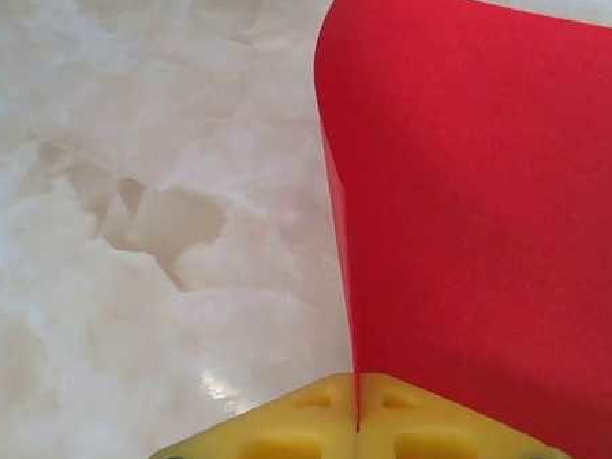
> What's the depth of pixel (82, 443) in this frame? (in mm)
approx. 133 millimeters
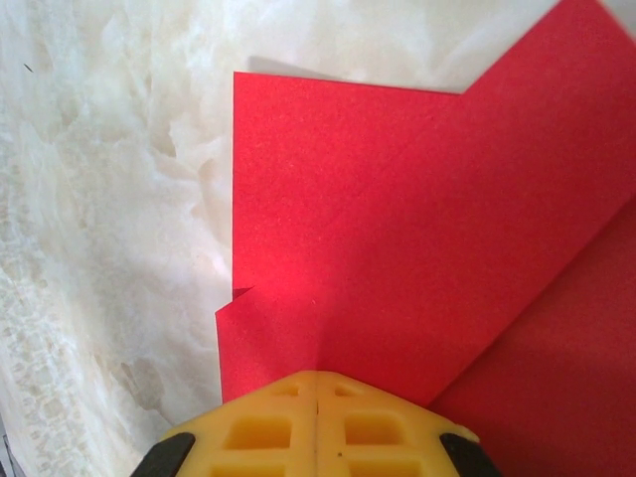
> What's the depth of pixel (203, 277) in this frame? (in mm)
approx. 117 millimeters
